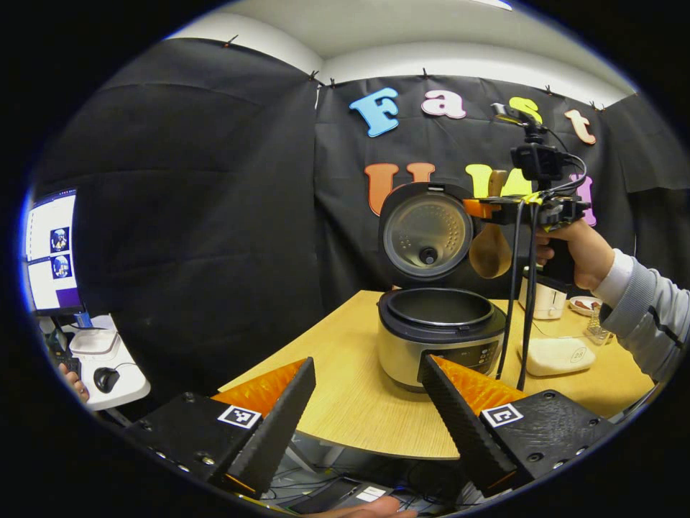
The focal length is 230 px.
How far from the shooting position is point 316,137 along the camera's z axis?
104.3cm

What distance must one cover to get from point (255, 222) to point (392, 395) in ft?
2.682

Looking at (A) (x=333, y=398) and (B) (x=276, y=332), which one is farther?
(B) (x=276, y=332)

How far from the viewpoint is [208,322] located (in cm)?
73.1

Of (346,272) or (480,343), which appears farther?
(346,272)

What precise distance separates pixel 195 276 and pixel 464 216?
852mm

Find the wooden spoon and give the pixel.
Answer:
(489,248)

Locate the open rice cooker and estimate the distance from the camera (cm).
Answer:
[440, 337], 28.3 cm

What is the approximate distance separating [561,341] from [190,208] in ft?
3.895

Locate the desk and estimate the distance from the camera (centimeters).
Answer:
[348,403], 31.7 centimeters

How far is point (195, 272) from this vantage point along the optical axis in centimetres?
69.8

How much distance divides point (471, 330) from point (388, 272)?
0.782 feet

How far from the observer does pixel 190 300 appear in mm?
681

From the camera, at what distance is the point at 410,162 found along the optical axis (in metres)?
0.962

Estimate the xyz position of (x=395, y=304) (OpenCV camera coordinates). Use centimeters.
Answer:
(9.2, 9.6, 40.7)

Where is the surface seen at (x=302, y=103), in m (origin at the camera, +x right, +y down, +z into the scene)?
(-0.258, -0.921, 0.928)

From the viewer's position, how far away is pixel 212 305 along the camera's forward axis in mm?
747

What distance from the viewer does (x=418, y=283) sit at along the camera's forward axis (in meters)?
0.480

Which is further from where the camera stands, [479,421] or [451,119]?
[451,119]

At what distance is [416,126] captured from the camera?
3.031 ft

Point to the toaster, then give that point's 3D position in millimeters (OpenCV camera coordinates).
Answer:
(546, 298), at (618, 144, 496)
